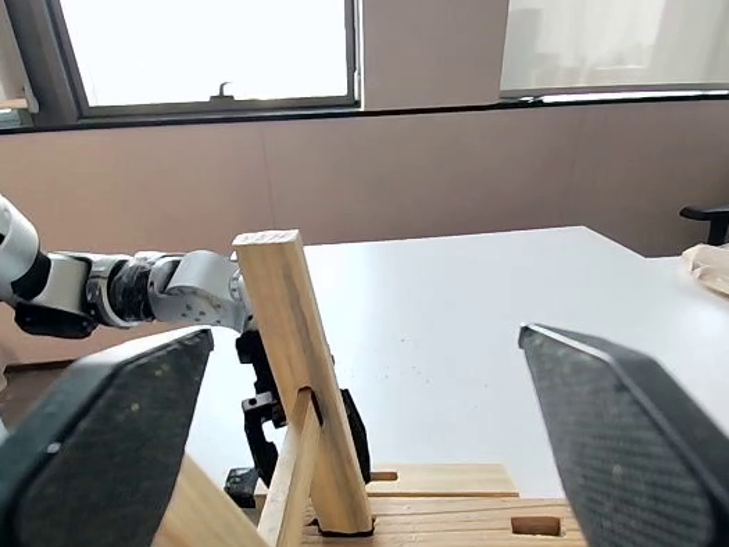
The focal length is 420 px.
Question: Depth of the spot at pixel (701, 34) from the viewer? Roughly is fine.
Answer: That's 56 inches.

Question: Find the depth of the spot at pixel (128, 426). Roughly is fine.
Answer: 3 inches or so.

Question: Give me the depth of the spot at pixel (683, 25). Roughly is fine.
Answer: Looks like 55 inches.

